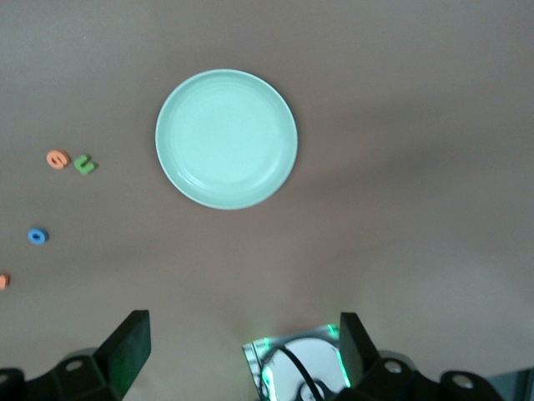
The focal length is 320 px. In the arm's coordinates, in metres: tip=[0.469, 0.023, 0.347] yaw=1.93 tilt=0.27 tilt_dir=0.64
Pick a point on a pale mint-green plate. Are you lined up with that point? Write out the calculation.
Pale mint-green plate: at (227, 129)
Spot straight below the gripper: (241, 157)
Error right in the picture ≈ -0.019 m
Error up in the picture ≈ 0.042 m
Picture right, in the arm's axes = (cos(yaw), sin(yaw)) = (cos(1.93), sin(1.93)) = (-0.352, 0.936)
Picture up, in the arm's axes = (-sin(yaw), cos(yaw)) = (-0.936, -0.352)
Move = error right × picture right + error up × picture up = -0.019 × (-0.352, 0.936) + 0.042 × (-0.936, -0.352) = (-0.033, -0.033) m
Goal = tip + move = (0.469, 0.023) + (-0.033, -0.033) = (0.436, -0.010) m
Length of the move = √((-0.033)² + (-0.033)²) = 0.047 m
Lined up (within 0.02 m)? 0.047 ≥ 0.02, so no
